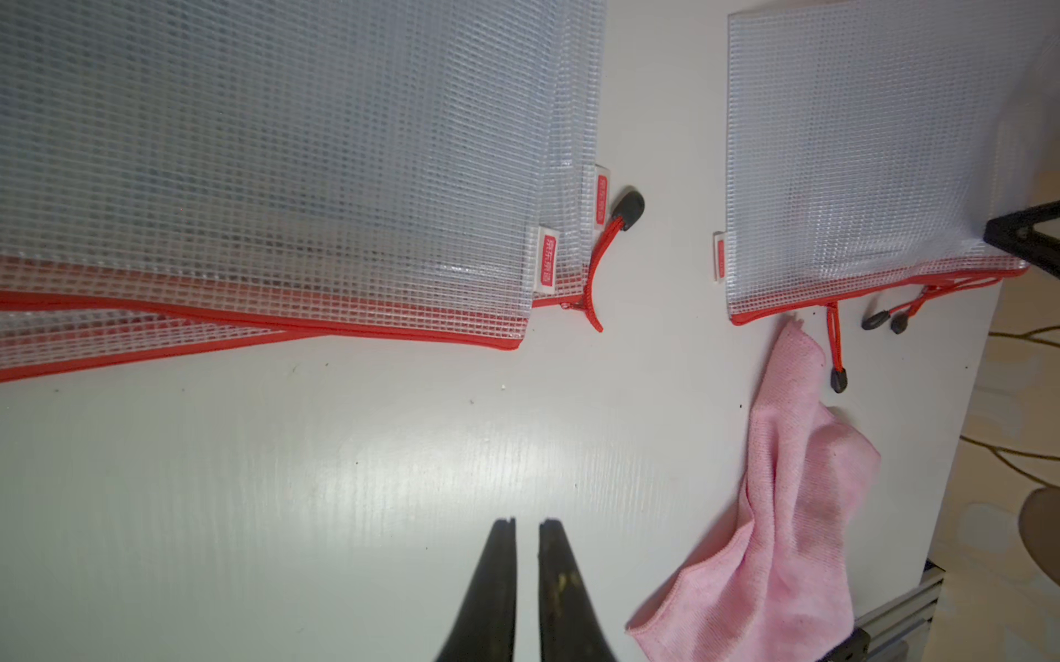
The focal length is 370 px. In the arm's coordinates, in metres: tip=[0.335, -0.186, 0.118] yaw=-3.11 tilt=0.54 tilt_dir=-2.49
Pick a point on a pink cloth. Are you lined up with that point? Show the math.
Pink cloth: pixel (804, 517)
Where the gripper would land: (438, 405)
Error right in the picture ≈ 0.271 m
Error up in the picture ≈ -0.118 m
Picture right, in the arm's axes = (cos(yaw), sin(yaw)) = (cos(-3.11), sin(-3.11)) = (-1.000, -0.032)
Picture up, in the arm's axes = (-sin(yaw), cos(yaw)) = (0.032, -1.000)
Move = error right × picture right + error up × picture up = 0.271 × (-1.000, -0.032) + (-0.118) × (0.032, -1.000) = (-0.275, 0.109) m
Goal = tip + move = (0.335, -0.186) + (-0.275, 0.109) = (0.060, -0.077) m
Length of the move = √((-0.275)² + 0.109²) = 0.296 m
Lined up (within 0.02 m)? 0.296 ≥ 0.02, so no
